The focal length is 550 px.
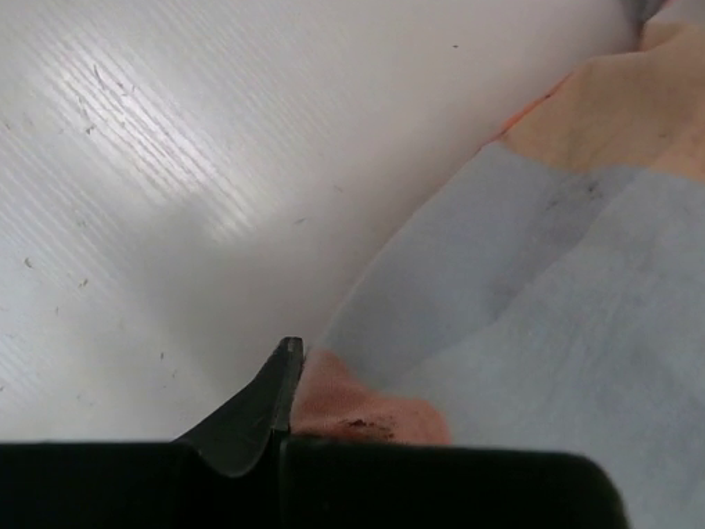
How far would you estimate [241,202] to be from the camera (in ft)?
0.888

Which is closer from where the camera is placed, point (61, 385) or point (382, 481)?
point (382, 481)

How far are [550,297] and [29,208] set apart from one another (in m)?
0.238

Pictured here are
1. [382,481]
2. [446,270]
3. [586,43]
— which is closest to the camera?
[382,481]

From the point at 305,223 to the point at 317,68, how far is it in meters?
0.077

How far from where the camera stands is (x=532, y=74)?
1.018 ft

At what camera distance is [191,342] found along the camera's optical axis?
0.269 meters

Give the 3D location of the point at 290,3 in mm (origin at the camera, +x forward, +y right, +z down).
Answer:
(269, -31, -127)

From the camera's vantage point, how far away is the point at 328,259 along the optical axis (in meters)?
0.286

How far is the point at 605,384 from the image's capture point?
0.230 m

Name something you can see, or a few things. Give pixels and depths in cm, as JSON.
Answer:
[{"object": "pillowcase", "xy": [546, 305], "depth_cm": 24.0}]

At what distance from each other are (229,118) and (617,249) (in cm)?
18.9

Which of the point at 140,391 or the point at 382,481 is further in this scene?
the point at 140,391

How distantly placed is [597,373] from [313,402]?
0.175 meters

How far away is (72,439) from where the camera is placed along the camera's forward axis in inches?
10.08

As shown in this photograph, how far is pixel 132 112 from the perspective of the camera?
252 millimetres

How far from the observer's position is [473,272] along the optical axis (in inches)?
9.41

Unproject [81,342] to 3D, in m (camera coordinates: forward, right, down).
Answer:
(0.254, -0.131, 0.038)
